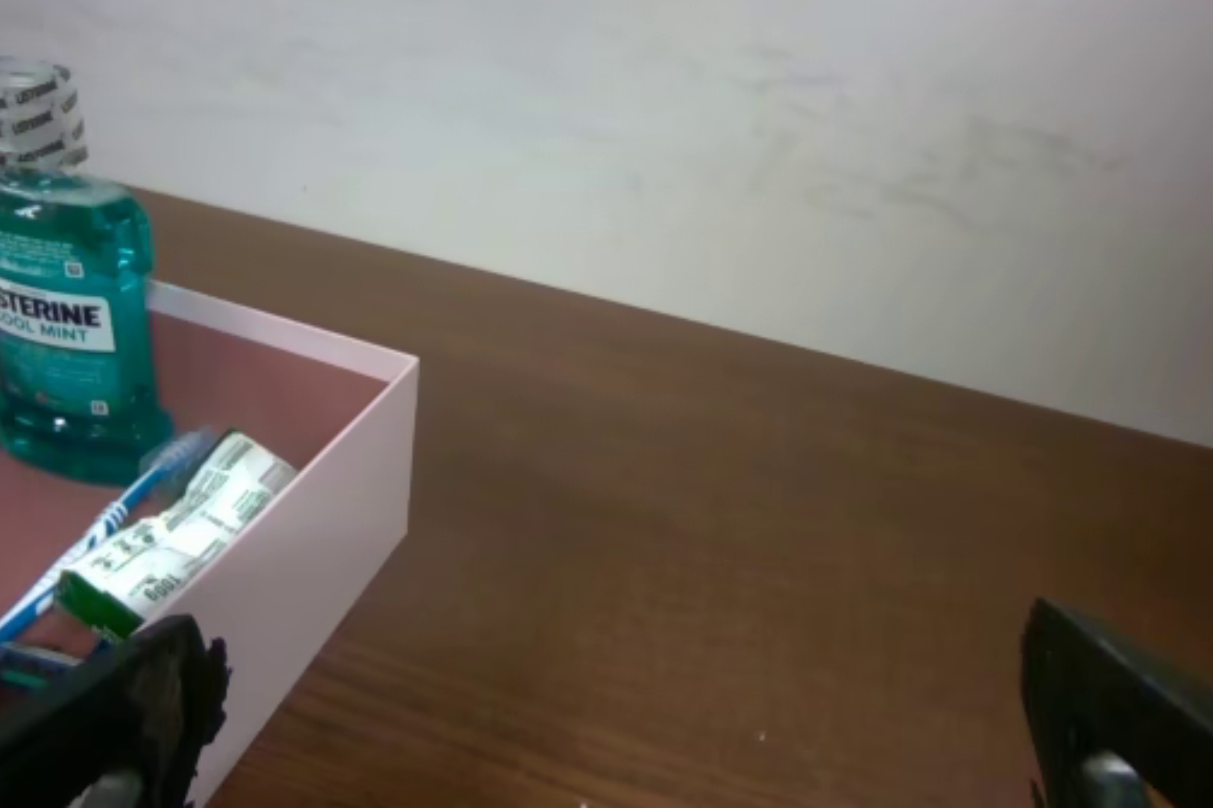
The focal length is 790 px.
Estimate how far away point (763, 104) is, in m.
0.549
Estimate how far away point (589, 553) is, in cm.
36.9
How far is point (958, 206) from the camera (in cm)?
55.4
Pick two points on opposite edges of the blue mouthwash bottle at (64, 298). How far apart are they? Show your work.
Real size ≈ 17.6 cm
Edges: (7, 59), (109, 483)
Apparent size = √((109 − 7)² + (483 − 59)²) = 436 px
